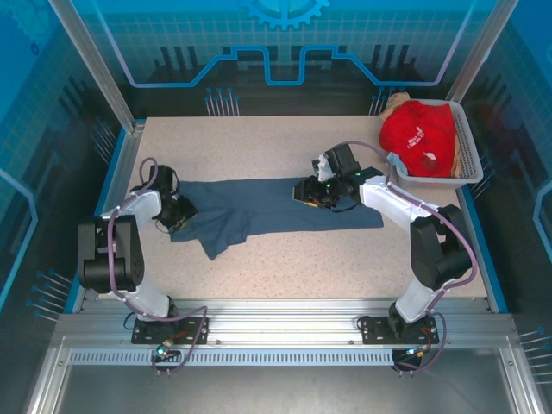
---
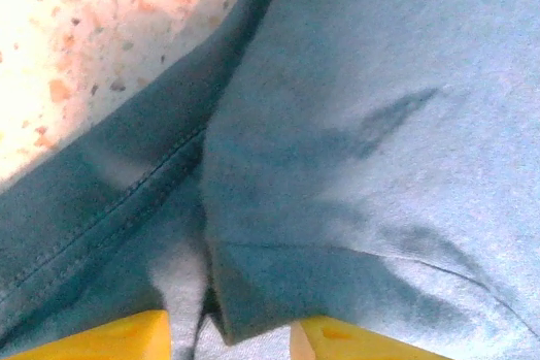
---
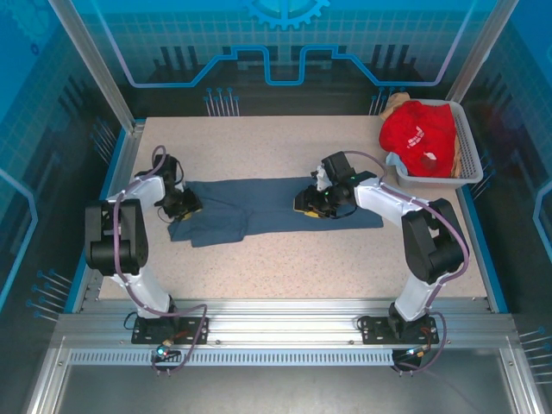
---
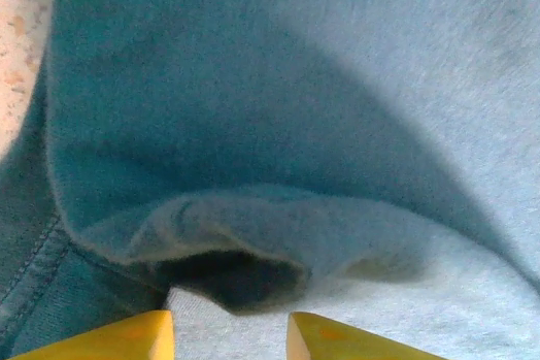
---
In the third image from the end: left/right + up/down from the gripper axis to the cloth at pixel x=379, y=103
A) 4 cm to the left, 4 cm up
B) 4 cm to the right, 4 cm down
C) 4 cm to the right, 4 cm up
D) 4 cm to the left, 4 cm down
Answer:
C
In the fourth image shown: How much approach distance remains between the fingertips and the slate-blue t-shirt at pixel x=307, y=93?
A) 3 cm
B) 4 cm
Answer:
A
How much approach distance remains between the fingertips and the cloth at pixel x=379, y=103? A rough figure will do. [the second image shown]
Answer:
4 cm
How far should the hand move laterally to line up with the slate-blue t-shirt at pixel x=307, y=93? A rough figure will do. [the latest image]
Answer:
2 cm to the right
